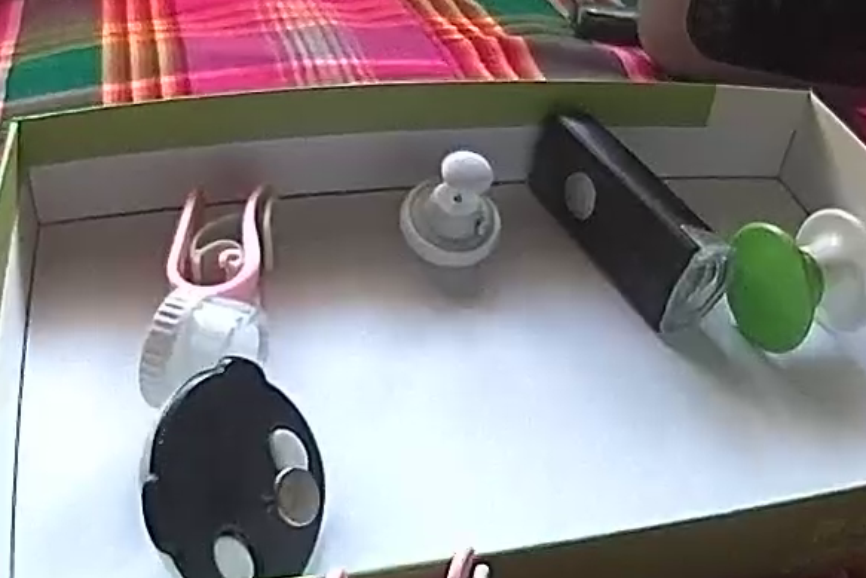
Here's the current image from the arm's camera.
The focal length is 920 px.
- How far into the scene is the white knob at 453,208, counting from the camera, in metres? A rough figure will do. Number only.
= 0.22
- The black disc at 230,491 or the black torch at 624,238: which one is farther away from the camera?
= black torch
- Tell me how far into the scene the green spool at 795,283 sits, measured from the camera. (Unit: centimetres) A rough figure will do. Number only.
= 21
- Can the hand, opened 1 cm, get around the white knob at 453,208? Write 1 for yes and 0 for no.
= 0
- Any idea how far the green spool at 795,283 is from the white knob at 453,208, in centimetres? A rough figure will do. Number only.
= 9
